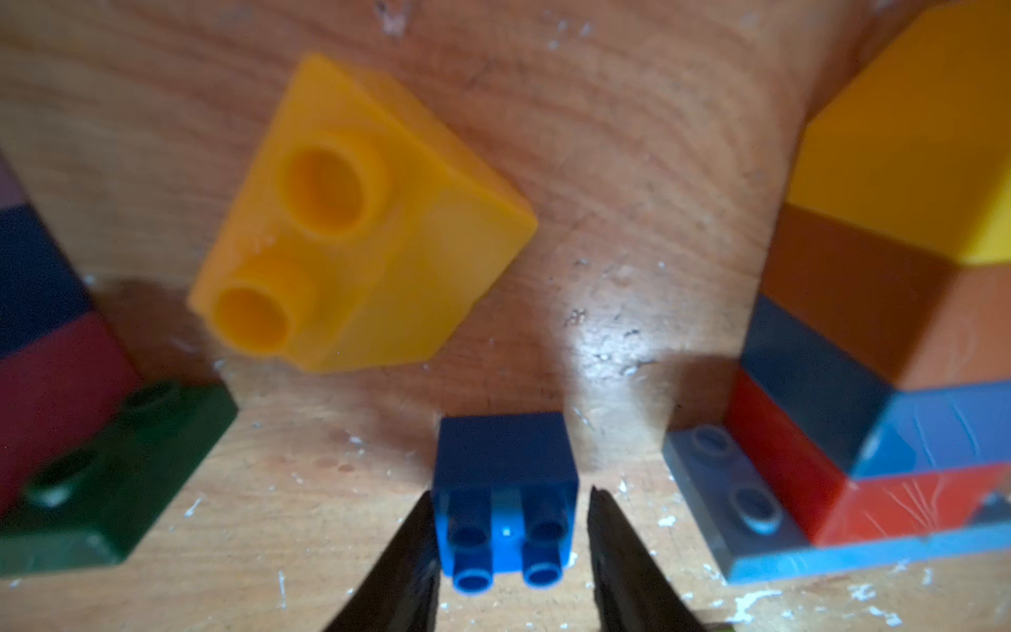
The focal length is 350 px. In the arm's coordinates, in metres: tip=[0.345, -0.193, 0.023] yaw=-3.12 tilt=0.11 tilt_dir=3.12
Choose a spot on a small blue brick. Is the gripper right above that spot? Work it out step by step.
Small blue brick: pixel (505, 463)
Going straight down, the gripper lands at: (510, 505)
Offset right in the image ≈ -0.001 m
Offset up in the image ≈ 0.024 m
Image right, in the arm's axes = (cos(yaw), sin(yaw)) = (cos(-3.12), sin(-3.12)) = (-1.000, -0.022)
Image up, in the arm's axes = (-sin(yaw), cos(yaw)) = (0.022, -1.000)
Move = offset right * image right + offset up * image up = -0.001 * (-1.000, -0.022) + 0.024 * (0.022, -1.000) = (0.002, -0.024) m
Goal = tip + move = (0.345, -0.193) + (0.002, -0.024) = (0.347, -0.217) m
Length of the move = sqrt(0.002^2 + (-0.024)^2) = 0.024 m
Lined up (within 0.02 m)? 0.024 >= 0.02, so no
